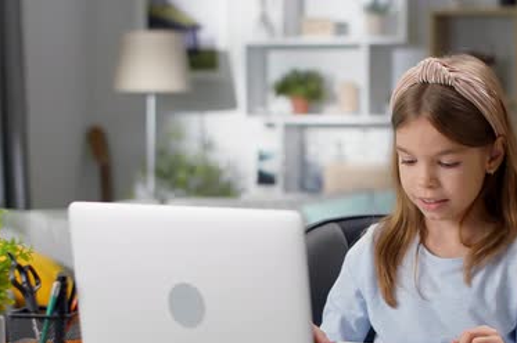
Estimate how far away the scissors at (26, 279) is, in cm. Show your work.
Opposite edges: (9, 255), (38, 311)
Actual span parallel to the image plane ≈ 7.7 cm
Span in the image = √((38 - 9)² + (311 - 255)²) = 63 px
Focal length ≈ 1260 px
Distance = focal length × actual span / span in the image = 1260 × 7.7 / 63 = 154.0 cm
